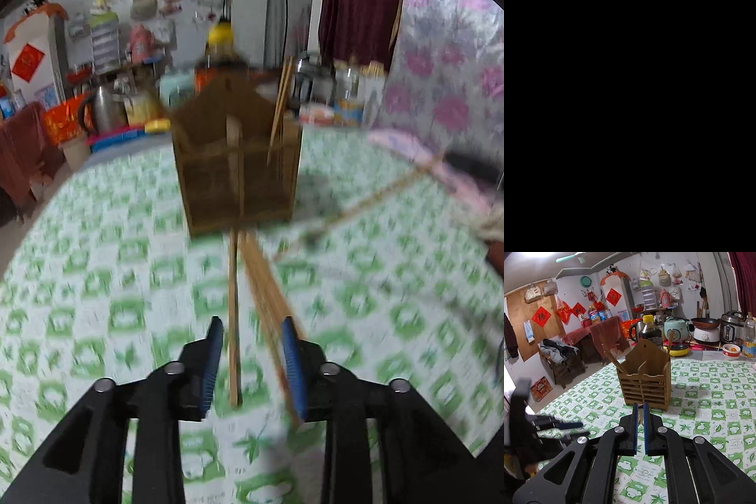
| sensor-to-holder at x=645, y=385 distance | 324mm |
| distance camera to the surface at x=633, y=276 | 1943mm |
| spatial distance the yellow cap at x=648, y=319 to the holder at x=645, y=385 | 198mm |
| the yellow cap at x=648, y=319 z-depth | 326mm |
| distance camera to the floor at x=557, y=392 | 1804mm |
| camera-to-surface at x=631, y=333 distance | 1210mm |
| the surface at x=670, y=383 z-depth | 336mm |
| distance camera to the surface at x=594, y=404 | 433mm |
